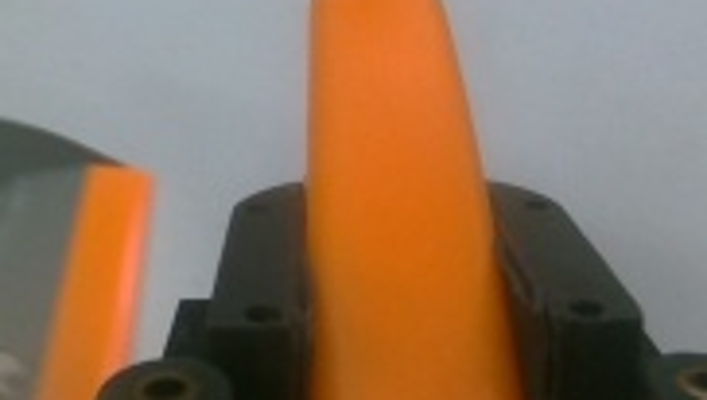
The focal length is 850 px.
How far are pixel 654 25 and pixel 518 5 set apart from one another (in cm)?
4.2

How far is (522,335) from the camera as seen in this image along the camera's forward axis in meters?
0.085

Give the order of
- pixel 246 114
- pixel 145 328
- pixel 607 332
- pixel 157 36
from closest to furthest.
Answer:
pixel 607 332, pixel 145 328, pixel 246 114, pixel 157 36

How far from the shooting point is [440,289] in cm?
9.1

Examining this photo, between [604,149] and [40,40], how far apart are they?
184mm

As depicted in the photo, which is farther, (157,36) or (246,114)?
(157,36)

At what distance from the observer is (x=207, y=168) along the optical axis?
23.1cm

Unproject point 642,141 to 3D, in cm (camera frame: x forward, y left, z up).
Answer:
(23.0, -7.7, 1.6)

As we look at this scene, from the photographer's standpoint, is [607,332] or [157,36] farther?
[157,36]

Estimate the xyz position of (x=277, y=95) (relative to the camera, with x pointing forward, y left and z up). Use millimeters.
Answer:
(252, 23, 31)

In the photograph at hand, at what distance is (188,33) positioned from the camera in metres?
0.278

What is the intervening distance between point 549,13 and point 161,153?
0.131 m

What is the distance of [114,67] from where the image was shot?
0.877ft

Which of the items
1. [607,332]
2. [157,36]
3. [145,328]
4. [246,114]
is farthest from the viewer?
[157,36]

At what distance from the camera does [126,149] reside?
0.240 meters

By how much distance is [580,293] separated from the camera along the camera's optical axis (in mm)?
82

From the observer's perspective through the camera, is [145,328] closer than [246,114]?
Yes

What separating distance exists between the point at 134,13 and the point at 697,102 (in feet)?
0.597

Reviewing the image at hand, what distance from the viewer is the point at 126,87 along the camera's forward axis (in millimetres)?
259

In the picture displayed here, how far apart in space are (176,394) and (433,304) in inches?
1.17

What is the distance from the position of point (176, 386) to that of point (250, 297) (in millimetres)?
13

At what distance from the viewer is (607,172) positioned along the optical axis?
8.74 inches

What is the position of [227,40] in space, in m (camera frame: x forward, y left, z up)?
(0.274, 0.041, 0.052)
